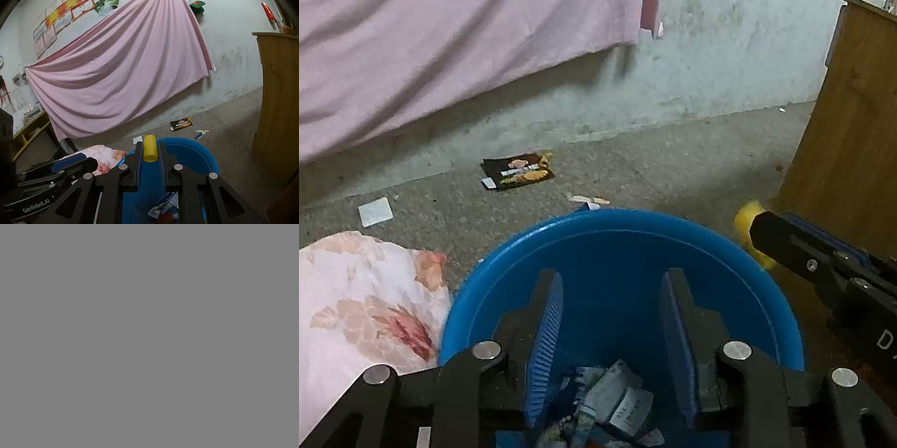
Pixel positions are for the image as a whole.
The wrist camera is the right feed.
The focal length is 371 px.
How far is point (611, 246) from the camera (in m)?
0.347
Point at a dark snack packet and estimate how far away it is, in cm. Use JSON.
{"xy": [518, 172], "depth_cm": 112.4}
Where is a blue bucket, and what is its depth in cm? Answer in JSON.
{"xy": [624, 263], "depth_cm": 35.6}
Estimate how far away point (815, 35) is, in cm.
169.4
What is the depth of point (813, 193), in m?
0.681
